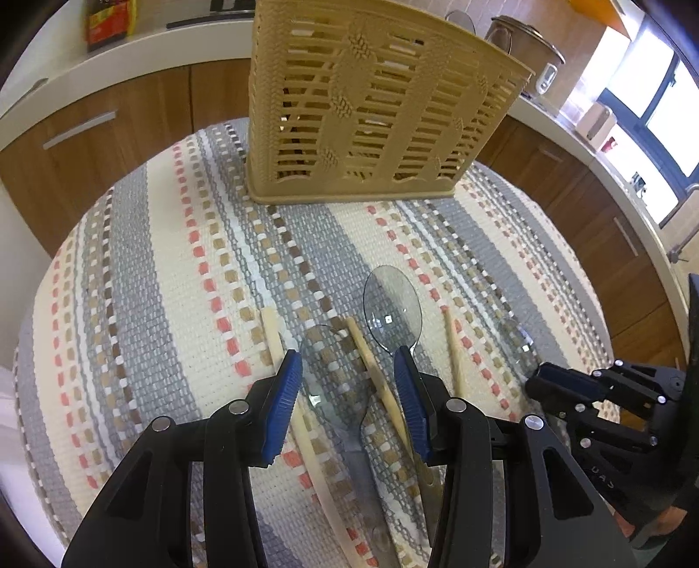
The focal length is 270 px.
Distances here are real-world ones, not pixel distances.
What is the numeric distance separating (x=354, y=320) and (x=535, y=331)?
0.507 ft

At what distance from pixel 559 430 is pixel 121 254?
0.349 m

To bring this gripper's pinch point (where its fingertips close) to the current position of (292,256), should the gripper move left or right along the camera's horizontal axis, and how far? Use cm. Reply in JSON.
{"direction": "left", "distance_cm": 3.4}

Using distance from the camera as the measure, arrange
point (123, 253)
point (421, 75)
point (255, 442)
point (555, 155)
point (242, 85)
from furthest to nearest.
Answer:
point (555, 155)
point (242, 85)
point (123, 253)
point (421, 75)
point (255, 442)

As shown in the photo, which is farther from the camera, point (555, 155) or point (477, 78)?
point (555, 155)

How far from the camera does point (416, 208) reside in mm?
208

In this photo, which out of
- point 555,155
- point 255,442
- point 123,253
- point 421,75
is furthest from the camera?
point 555,155

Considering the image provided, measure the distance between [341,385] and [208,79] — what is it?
13.99 inches

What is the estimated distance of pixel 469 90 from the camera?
4.80 inches

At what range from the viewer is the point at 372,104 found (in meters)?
0.124

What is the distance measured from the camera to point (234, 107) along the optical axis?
10.60 inches

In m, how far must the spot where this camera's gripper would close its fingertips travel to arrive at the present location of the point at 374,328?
0.028

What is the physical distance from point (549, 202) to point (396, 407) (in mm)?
996

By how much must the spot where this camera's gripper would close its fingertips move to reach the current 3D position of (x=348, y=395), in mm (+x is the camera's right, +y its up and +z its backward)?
(0, -19, 1)

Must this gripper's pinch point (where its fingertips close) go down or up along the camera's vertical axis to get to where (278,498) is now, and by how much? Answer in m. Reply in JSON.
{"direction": "down", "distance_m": 0.065}

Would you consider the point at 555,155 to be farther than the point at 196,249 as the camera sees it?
Yes

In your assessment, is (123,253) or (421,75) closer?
(421,75)

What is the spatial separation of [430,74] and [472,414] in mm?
163

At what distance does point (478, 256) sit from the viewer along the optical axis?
0.658 feet

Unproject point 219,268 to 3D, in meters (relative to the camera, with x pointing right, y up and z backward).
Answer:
(-0.076, 0.012, -0.145)

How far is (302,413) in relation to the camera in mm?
120

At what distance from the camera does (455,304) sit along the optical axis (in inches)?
6.78

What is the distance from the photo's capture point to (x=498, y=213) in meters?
0.241

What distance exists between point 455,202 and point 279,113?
175mm

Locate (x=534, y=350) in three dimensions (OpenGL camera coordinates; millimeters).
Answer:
(147, -48, -172)

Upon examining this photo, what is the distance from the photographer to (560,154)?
1.646 feet

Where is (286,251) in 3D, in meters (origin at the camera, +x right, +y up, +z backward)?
(-0.038, 0.023, -0.161)
